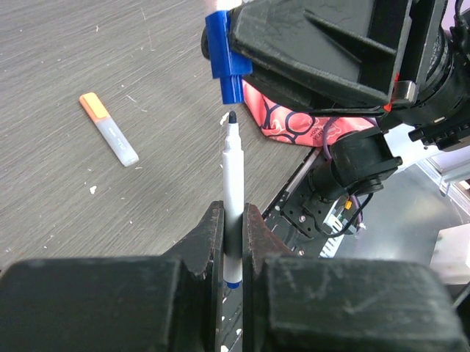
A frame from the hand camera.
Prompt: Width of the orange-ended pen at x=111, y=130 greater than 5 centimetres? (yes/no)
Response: no

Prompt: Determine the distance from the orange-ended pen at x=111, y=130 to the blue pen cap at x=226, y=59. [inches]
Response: 12.9 inches

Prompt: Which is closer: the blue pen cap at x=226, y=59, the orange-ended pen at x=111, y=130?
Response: the blue pen cap

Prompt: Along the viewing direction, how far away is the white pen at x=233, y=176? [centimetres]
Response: 12.2 centimetres

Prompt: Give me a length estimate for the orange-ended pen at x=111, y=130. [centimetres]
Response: 11.6 centimetres

